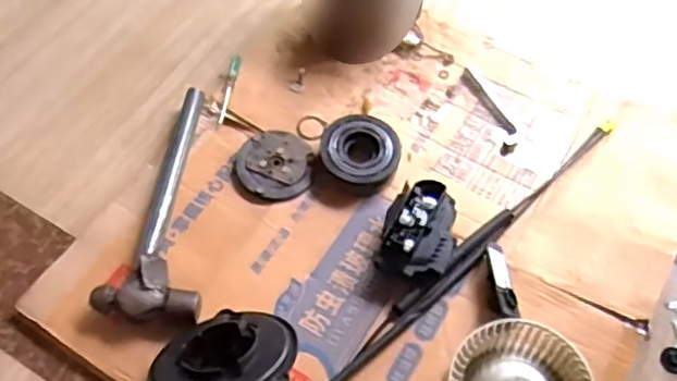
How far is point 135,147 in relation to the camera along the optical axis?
0.92 meters

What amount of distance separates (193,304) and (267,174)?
7.98 inches

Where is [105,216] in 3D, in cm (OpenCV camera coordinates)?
(-28.8, 3.2, 83.6)

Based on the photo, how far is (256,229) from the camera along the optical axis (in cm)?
84.3

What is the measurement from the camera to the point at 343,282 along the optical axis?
816mm

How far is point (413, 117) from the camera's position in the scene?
37.10 inches

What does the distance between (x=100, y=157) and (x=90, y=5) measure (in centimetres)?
28.9

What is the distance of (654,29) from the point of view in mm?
1081

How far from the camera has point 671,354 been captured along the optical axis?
0.79m

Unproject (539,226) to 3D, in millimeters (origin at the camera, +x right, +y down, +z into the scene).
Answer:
(252, 46, 853)

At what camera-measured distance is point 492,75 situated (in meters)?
0.99

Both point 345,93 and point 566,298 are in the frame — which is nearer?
point 566,298

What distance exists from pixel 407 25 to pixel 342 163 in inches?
11.11

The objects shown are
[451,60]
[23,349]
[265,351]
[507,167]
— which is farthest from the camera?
[451,60]

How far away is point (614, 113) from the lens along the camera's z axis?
950 millimetres

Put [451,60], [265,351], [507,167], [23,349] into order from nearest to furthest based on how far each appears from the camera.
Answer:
[265,351] → [23,349] → [507,167] → [451,60]

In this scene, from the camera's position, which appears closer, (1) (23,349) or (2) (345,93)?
(1) (23,349)

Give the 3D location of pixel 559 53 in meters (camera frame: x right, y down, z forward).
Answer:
(0.332, -0.205, 1.018)

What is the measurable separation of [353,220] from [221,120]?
23.1 cm

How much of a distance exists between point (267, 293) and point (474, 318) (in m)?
0.24

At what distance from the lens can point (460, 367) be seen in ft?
2.28

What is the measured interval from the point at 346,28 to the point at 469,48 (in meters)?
0.20

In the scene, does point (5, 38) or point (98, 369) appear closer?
point (98, 369)
